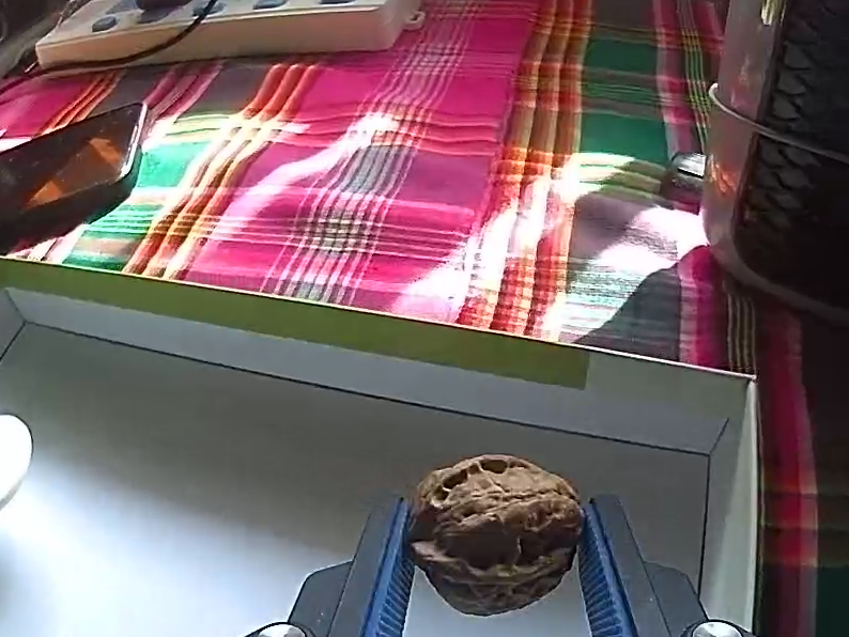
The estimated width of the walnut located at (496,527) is 1.1 inches.
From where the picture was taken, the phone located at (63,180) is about 9.5 inches away.
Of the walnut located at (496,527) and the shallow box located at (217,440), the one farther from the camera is the shallow box.
